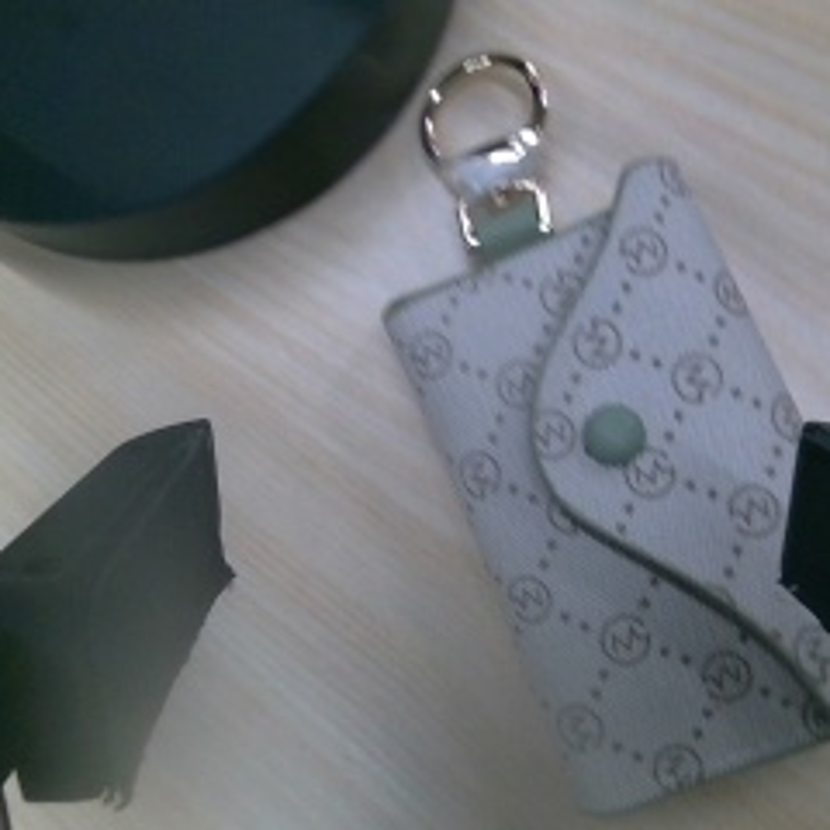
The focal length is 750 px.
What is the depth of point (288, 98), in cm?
17.0
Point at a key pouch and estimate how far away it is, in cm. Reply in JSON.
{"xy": [606, 402], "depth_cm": 13.0}
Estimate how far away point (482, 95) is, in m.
0.166
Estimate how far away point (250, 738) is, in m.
0.162
